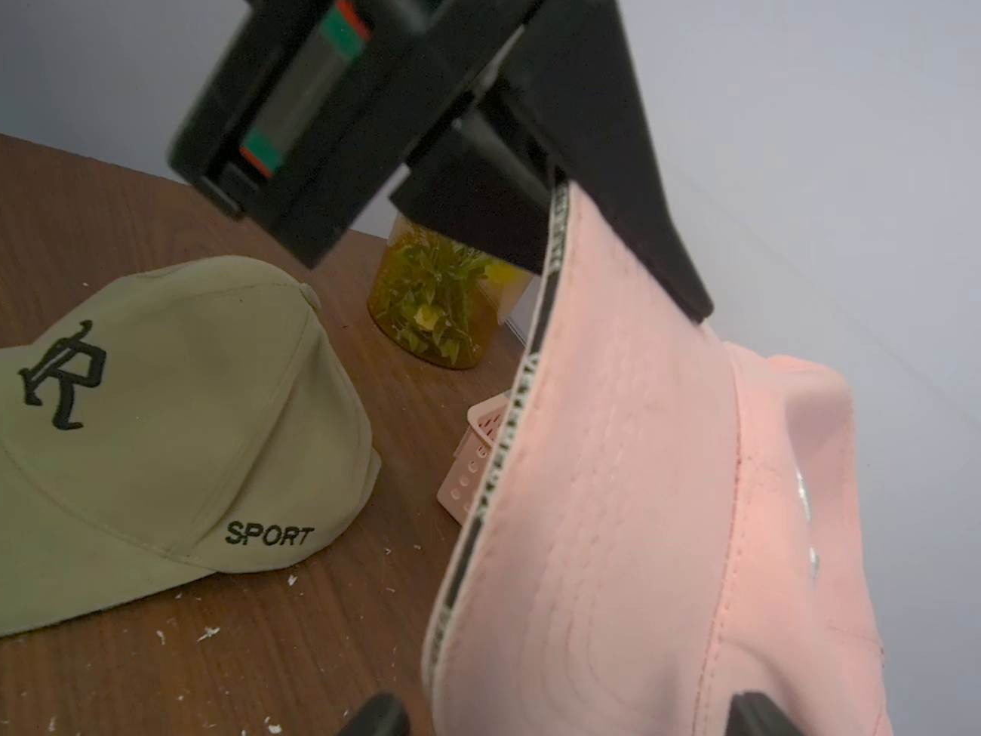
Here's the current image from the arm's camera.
> So in this shot, is the pink brim at 628,525 right or left of the beige cap at 96,444?
right
> Should the gripper be moved down or up in the picture so that it moves toward the pink brim at 628,525?
up
> To end up at the pink brim at 628,525, does the beige cap at 96,444 have to move farther from the camera or closer to it?
closer
